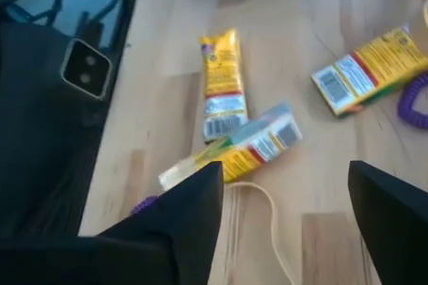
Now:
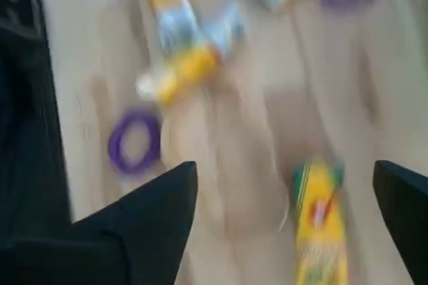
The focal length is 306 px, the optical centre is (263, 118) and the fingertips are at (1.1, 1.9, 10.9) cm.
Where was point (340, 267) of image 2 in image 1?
out of view
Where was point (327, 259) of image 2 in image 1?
out of view
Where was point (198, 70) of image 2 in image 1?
[230, 169]
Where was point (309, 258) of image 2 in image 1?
out of view
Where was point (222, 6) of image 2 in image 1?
[280, 102]
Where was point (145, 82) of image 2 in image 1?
[169, 174]
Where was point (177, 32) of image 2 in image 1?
[221, 123]
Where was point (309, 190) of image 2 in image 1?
out of view
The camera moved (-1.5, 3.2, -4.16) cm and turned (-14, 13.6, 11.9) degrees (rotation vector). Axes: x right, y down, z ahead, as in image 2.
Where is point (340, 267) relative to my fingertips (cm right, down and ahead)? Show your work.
Same point in image 1: out of view, so can't triangulate
Depth ≈ 20.9 cm
Right of the camera = (x - centre x) · depth / focal length = (340 - 263) · 20.9 / 306 = 5.3 cm
Down from the camera = (y - centre y) · depth / focal length = (267 - 118) · 20.9 / 306 = 10.2 cm
From the fingertips = (right, down, depth) - fingertips = (5.3, 10.2, 20.9) - (1.1, 1.9, 10.9) = (4.2, 8.3, 10.0) cm
Would closing now pinch that exact spot? no
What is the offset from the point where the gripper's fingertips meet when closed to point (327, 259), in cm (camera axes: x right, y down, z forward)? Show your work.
Same point in image 1: out of view, so can't triangulate
Depth ≈ 21.0 cm
Right of the camera = (x - centre x) · depth / focal length = (327 - 263) · 21.0 / 306 = 4.4 cm
Down from the camera = (y - centre y) · depth / focal length = (259 - 118) · 21.0 / 306 = 9.7 cm
From the fingertips = (right, down, depth) - fingertips = (4.4, 9.7, 21.0) - (1.1, 1.9, 10.9) = (3.3, 7.8, 10.1) cm
Would closing now pinch that exact spot? no
